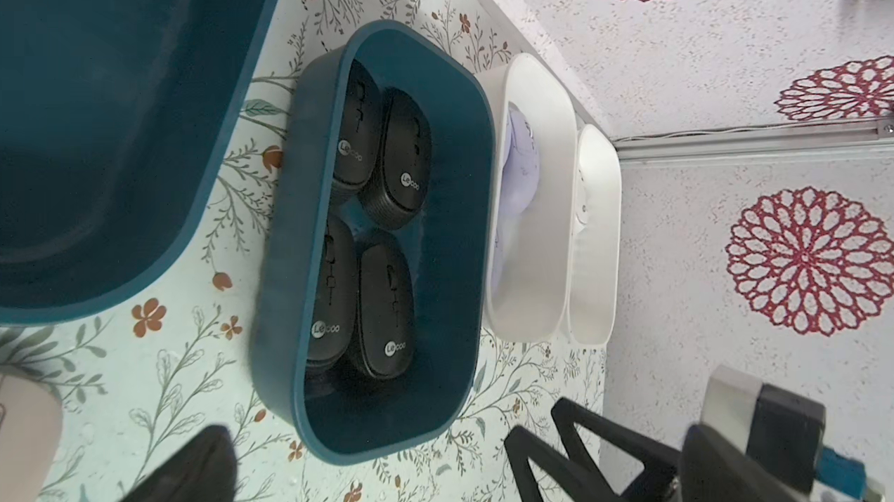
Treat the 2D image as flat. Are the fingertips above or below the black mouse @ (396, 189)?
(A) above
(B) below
(B)
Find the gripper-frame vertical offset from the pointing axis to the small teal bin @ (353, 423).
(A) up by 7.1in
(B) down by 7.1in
(B)
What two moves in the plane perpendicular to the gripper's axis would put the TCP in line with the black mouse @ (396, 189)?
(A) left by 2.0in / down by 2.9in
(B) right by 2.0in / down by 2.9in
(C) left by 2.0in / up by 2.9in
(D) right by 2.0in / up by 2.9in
(A)
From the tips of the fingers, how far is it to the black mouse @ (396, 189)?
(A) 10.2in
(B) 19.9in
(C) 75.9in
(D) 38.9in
(A)
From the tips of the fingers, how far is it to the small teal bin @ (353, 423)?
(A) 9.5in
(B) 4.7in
(A)
